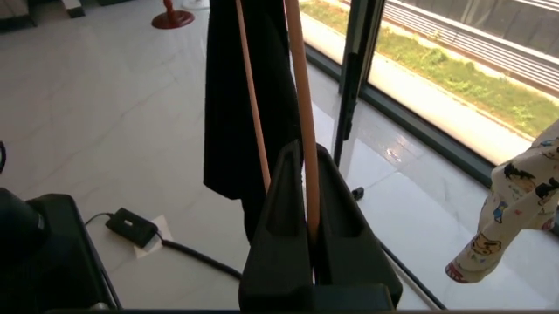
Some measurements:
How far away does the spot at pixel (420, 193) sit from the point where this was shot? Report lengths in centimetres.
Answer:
approximately 97.0 cm
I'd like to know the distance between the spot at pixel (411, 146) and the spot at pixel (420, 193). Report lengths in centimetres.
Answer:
approximately 21.7 cm
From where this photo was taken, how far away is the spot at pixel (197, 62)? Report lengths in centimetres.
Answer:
approximately 177.5 cm
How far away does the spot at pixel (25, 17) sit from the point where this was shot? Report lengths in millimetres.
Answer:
approximately 2476 mm
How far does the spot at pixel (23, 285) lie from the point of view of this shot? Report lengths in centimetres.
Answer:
approximately 33.3 cm
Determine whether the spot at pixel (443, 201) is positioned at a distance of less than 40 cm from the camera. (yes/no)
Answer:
no
